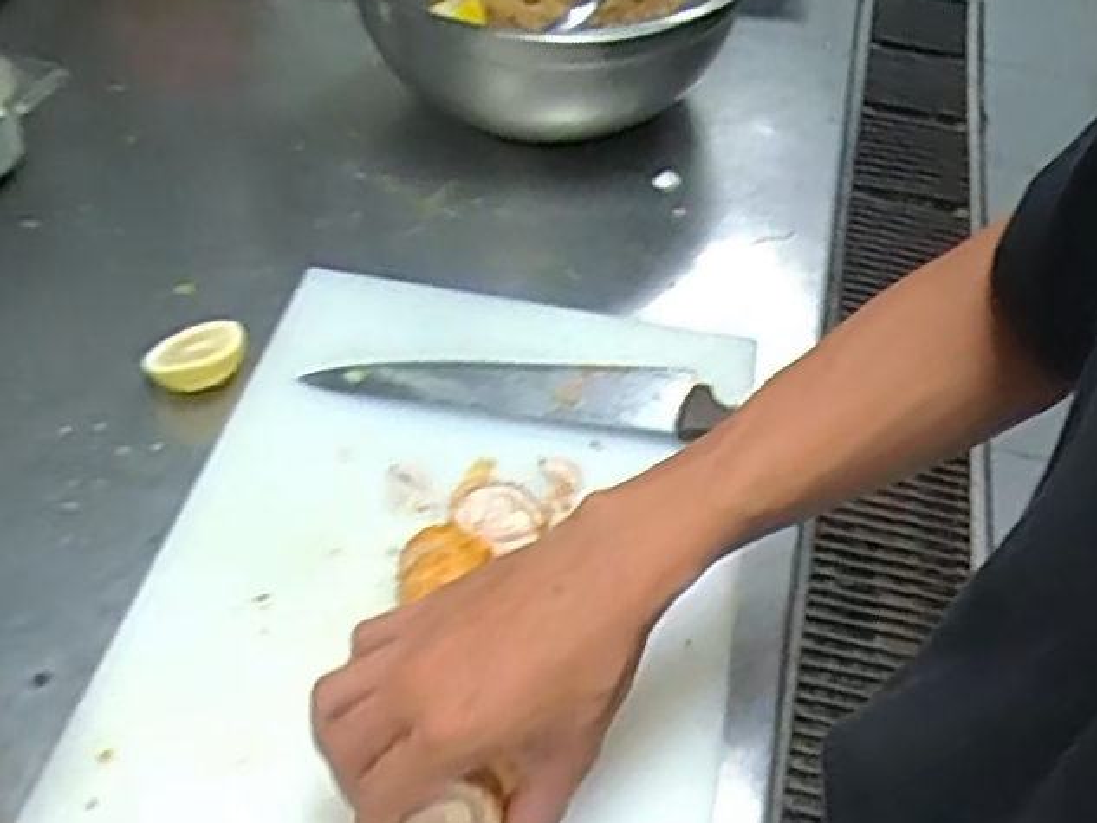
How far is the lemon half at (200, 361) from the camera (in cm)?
69.8
